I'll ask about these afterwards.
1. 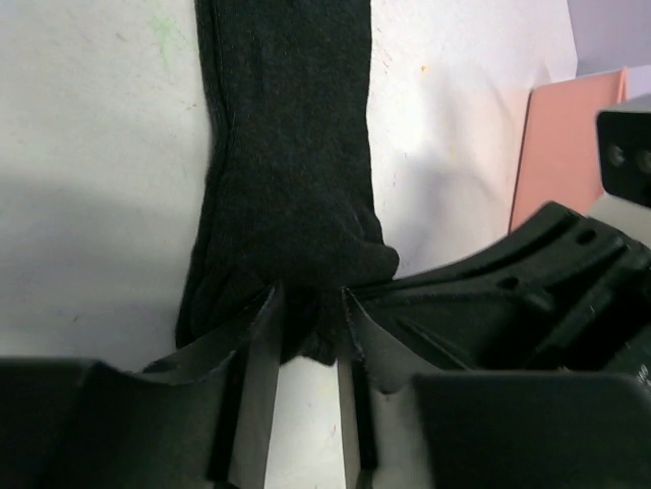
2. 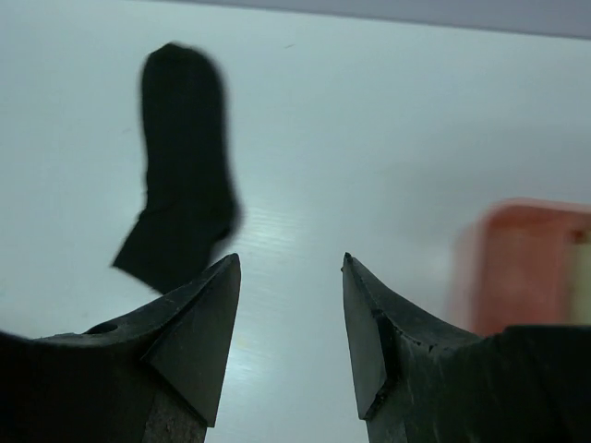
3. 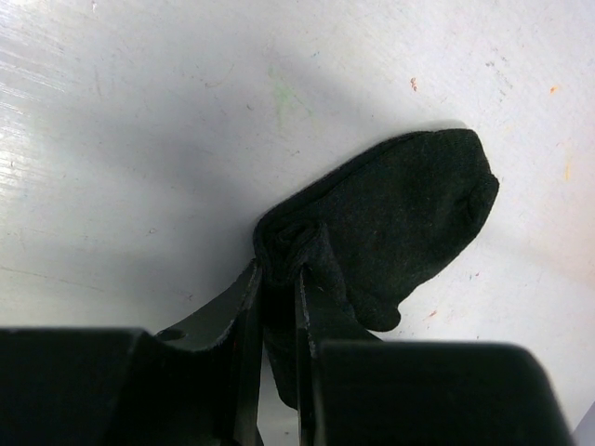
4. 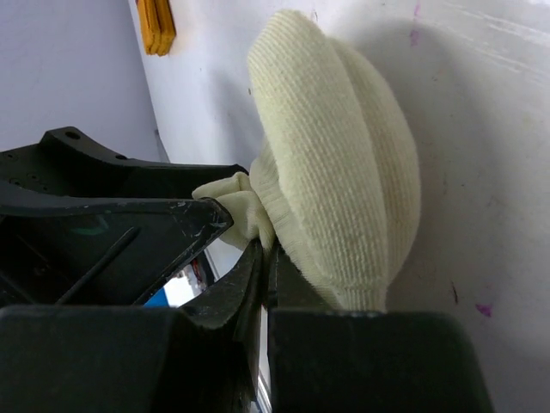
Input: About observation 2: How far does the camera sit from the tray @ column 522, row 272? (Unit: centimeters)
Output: 30.4
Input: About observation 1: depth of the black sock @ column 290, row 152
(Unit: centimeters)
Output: 15.7
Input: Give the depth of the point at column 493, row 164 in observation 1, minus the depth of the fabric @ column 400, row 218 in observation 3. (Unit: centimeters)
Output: 18.7
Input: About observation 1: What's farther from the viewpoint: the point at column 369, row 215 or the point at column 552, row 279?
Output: point at column 369, row 215
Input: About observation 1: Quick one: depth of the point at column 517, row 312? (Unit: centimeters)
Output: 15.9
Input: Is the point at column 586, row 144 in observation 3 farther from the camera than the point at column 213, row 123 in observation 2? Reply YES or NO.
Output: NO
